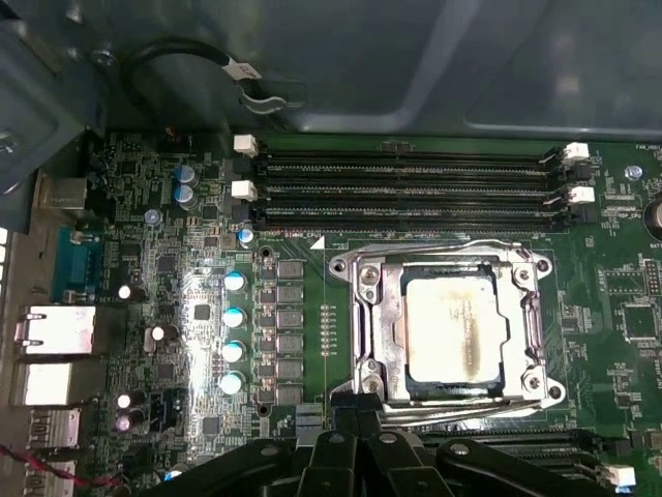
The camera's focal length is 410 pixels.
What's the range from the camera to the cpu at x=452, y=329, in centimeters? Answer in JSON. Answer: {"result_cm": 17.5}
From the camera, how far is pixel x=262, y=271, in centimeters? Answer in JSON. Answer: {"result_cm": 18.2}
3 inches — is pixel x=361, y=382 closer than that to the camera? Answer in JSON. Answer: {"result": false}
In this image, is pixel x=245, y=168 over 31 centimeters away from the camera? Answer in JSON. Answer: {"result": false}
